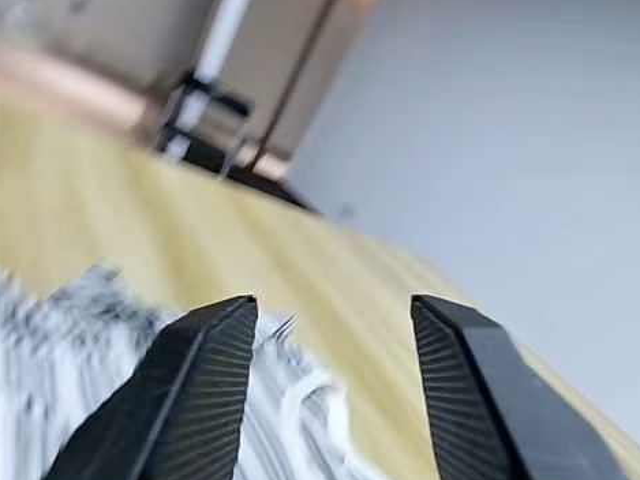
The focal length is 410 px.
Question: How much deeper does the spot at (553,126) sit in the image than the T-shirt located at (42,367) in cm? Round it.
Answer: 131 cm

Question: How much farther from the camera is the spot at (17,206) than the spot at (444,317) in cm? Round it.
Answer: 35 cm

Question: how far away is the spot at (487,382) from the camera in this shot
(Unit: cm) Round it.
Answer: 6 cm

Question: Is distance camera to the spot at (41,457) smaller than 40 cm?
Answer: yes

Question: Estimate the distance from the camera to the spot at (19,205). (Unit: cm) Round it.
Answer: 43 cm

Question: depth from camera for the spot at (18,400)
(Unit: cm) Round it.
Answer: 23 cm

